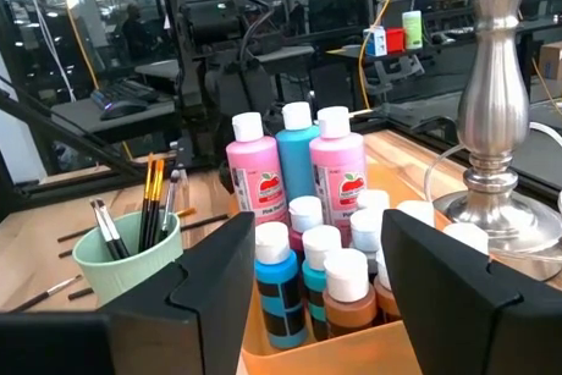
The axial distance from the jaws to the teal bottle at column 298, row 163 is 26.2 centimeters.
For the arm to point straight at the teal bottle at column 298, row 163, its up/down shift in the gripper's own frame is 8.4 centimeters down.
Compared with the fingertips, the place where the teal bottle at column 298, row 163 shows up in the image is higher.
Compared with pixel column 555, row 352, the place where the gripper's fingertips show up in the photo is higher.
